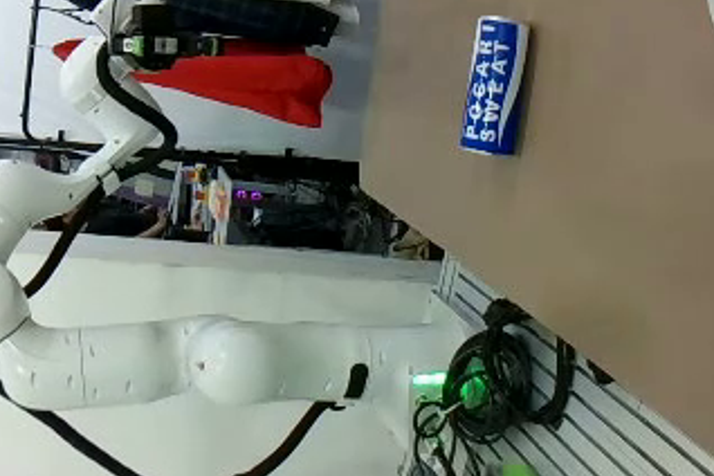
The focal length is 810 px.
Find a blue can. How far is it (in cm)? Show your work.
Pixel: (495, 88)
Endpoints: (488, 154), (505, 18)
Span in the image = sqrt((505 - 488)^2 + (154 - 18)^2) = 137 px
Actual span: about 13.2 cm
Distance from the camera = focal length * actual span / span in the image = 810 * 13.2 / 137 = 78.0 cm
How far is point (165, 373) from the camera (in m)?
1.015
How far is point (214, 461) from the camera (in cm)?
200.6
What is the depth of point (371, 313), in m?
2.120
